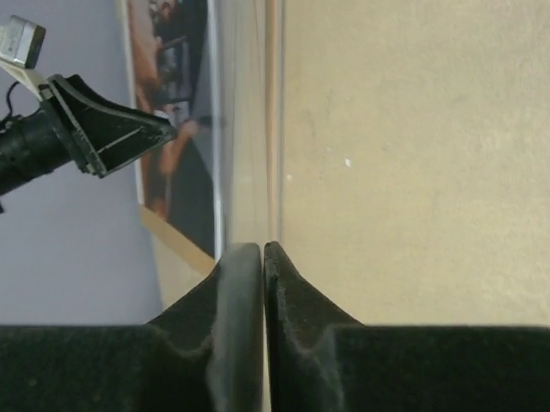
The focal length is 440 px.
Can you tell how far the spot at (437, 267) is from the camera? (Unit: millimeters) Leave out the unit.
256

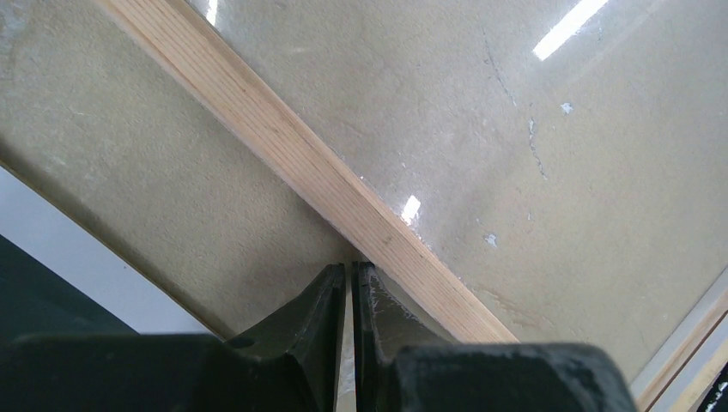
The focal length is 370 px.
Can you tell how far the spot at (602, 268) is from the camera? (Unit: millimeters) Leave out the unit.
197

